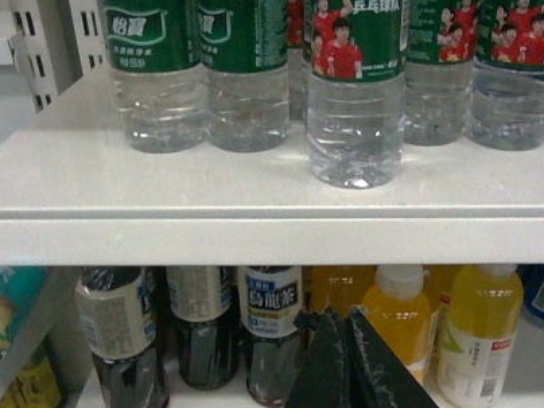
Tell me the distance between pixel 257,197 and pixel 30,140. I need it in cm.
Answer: about 21.4 centimeters
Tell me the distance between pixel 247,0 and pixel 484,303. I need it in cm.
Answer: about 34.1 centimeters
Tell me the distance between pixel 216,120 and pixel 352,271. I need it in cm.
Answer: about 20.5 centimeters
